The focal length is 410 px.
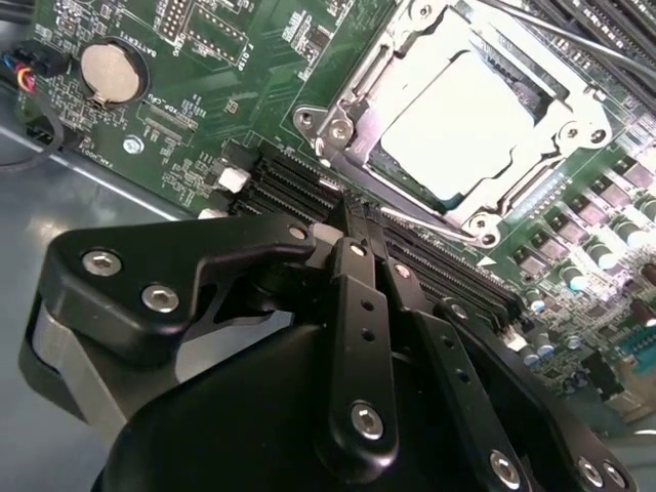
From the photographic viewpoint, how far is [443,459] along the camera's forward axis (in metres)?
0.070

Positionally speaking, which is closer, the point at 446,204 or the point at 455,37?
the point at 455,37

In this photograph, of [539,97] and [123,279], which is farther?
[539,97]

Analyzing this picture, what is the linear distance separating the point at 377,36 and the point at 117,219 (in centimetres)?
11.6

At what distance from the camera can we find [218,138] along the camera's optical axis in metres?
0.158

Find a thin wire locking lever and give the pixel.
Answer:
(431, 224)

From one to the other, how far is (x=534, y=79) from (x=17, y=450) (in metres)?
0.329

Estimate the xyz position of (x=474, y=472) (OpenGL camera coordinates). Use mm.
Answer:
(23, -35, -62)

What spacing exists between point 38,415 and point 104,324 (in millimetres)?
252

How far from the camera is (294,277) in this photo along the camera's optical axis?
0.354 feet

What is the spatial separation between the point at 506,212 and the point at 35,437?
29.2 centimetres

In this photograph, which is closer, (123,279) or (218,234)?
(123,279)

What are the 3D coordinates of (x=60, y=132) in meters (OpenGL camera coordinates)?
(-0.095, 0.040, -0.144)

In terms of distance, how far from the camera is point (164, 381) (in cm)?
6.8

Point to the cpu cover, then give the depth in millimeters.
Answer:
(354, 103), 142 millimeters

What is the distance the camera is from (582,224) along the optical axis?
170 millimetres

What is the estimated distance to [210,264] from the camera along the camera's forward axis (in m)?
0.085

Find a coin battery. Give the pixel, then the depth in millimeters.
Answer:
[107,69], 139 millimeters

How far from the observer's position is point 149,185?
170 millimetres

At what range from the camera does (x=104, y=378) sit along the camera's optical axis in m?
0.064
